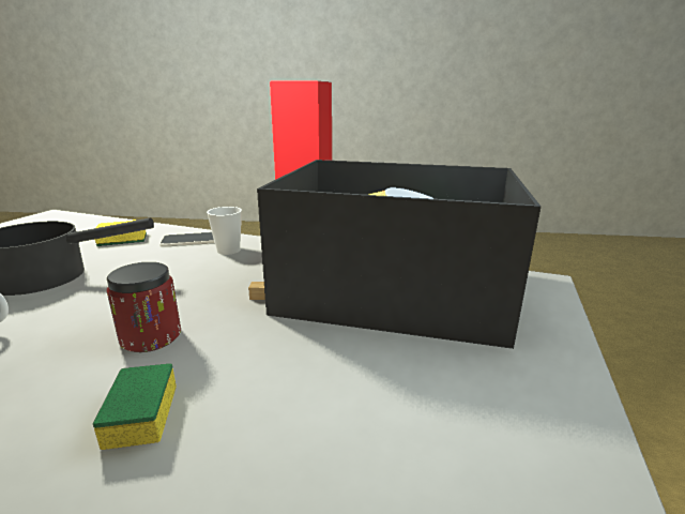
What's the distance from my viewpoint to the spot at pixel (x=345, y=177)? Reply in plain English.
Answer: It's roughly 88.0 cm from the lens.
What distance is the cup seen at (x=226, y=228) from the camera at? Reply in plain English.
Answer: Around 92.8 cm.
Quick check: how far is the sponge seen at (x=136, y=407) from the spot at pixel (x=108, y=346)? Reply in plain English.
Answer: I'd say 21.5 cm.
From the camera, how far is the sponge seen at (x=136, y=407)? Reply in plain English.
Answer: Looks like 44.3 cm.
